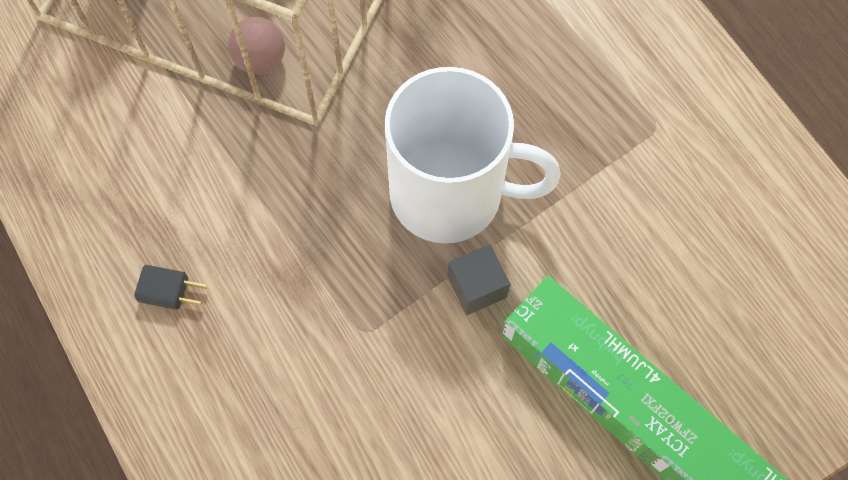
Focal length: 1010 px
The distance between the lens and the ball seen at (258, 45) is 74 centimetres.
Going straight from the plug seen at (164, 287) to the cube seen at (478, 279) covers 22 centimetres.
The real-world distance between the ball seen at (258, 45) and the mug seen at (454, 143) is approximately 16 centimetres.
The distance between the lens and the cube seen at (478, 279) is 69 centimetres.
The camera's distance to the plug seen at (164, 287) comes out to 70 centimetres.
The spot at pixel (532, 298) is at a depth of 68 centimetres.
